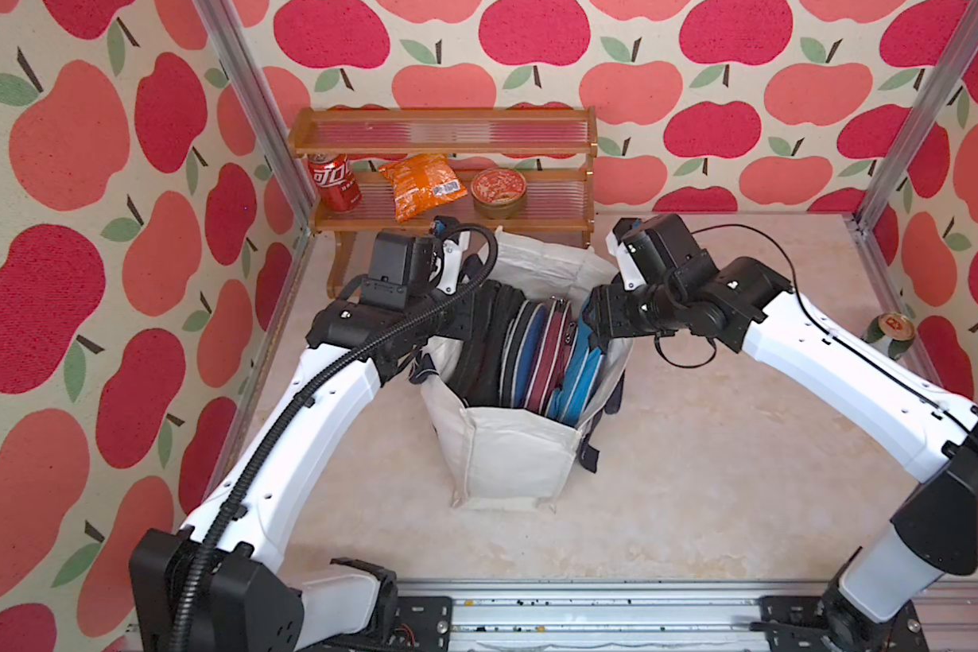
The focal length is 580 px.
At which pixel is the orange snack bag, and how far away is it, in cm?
(421, 183), 101.2 cm
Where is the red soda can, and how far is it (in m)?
(334, 180), 0.963 m
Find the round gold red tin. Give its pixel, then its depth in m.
(495, 192), 1.005 m
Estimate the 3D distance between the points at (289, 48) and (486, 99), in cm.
33.8
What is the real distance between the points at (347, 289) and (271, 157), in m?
0.653
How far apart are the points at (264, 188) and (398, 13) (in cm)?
42.6
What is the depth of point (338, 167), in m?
0.955
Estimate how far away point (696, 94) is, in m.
1.066
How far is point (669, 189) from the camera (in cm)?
123.2
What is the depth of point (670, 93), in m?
1.069
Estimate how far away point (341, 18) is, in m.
0.948
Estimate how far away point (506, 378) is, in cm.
79.8
